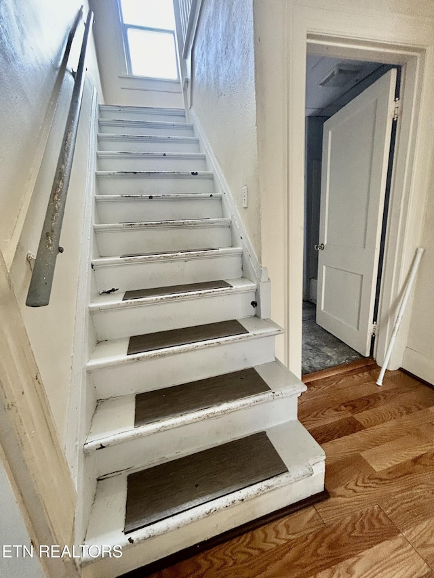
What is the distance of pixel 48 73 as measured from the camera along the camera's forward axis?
1081mm

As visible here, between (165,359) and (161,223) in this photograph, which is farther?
(161,223)

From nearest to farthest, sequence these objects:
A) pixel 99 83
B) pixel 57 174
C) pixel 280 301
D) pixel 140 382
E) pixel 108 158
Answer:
pixel 57 174
pixel 140 382
pixel 280 301
pixel 108 158
pixel 99 83

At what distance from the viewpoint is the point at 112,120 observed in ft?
7.51

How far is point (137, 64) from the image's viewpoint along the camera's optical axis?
11.4ft

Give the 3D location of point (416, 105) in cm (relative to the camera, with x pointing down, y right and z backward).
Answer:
(-105, 114, -138)

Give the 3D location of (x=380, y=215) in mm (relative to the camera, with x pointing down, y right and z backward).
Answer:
(-500, 1119, -1646)

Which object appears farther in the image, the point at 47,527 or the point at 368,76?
the point at 368,76

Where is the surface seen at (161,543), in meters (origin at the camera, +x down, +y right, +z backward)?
(0.84, -0.19, -0.80)

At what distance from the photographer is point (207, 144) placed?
203 centimetres

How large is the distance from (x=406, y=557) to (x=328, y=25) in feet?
7.19

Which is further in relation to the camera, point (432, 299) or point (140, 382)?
point (432, 299)

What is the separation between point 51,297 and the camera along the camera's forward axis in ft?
2.67

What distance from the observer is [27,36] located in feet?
3.02

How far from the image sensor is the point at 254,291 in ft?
4.44

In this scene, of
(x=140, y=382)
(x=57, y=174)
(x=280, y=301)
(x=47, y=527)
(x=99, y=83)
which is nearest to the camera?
(x=47, y=527)

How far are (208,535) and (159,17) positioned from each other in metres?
5.56

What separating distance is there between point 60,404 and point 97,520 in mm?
392

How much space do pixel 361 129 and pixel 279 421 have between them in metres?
1.98

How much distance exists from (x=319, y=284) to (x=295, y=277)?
45.1 inches

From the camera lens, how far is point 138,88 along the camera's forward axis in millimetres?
3467

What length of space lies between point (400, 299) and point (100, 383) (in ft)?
6.17

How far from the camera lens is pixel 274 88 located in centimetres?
115
